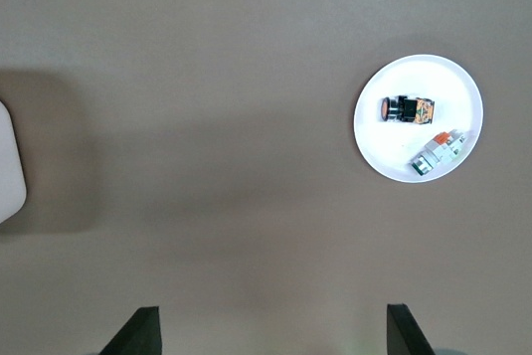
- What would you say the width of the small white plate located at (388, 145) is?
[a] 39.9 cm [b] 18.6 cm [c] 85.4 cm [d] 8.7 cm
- b
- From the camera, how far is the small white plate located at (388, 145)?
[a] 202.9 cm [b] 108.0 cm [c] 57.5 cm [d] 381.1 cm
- c
